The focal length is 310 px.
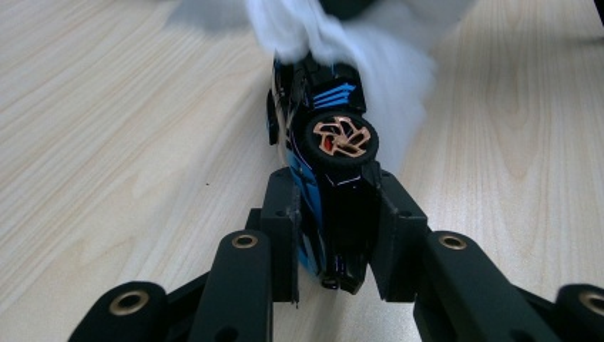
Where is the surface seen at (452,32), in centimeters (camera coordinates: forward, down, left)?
(24.0, -10.9, -11.7)

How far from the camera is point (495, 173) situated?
16.1 centimetres

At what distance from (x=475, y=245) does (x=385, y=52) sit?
63 mm

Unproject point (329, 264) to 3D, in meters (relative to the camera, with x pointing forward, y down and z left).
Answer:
(0.085, 0.025, -0.008)

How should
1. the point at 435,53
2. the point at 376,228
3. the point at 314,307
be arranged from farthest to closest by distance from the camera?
the point at 435,53
the point at 314,307
the point at 376,228

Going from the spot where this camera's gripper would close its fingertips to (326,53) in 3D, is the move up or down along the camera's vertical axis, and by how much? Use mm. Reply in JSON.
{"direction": "up", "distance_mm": 42}

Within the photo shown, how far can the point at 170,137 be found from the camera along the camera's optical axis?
0.179 m

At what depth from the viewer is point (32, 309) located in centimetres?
12.5

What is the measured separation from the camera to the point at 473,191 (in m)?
0.155

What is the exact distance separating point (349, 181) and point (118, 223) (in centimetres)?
12.3

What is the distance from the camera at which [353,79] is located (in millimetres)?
88

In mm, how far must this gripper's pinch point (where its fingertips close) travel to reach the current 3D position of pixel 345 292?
45

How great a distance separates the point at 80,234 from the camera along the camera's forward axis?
144 mm

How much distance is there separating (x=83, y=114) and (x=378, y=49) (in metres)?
0.186

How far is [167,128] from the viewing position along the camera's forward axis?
0.183 m

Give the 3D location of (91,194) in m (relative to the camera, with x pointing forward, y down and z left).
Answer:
(0.157, 0.012, 0.107)

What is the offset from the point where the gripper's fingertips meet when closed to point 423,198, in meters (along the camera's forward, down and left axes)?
(0.039, 0.006, -0.050)

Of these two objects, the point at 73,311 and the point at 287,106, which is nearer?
the point at 287,106

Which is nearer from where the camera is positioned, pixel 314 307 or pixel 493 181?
pixel 314 307

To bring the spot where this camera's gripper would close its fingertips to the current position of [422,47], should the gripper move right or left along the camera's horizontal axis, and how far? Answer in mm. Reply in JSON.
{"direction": "right", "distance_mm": 34}

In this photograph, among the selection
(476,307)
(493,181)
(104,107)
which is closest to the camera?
(476,307)

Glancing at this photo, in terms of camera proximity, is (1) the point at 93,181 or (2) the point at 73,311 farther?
(1) the point at 93,181

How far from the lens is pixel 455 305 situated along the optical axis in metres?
0.054

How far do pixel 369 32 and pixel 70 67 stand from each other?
227 millimetres

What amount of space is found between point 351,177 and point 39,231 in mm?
155

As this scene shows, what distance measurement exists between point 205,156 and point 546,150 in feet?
0.618

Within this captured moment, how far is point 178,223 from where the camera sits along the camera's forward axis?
147 millimetres
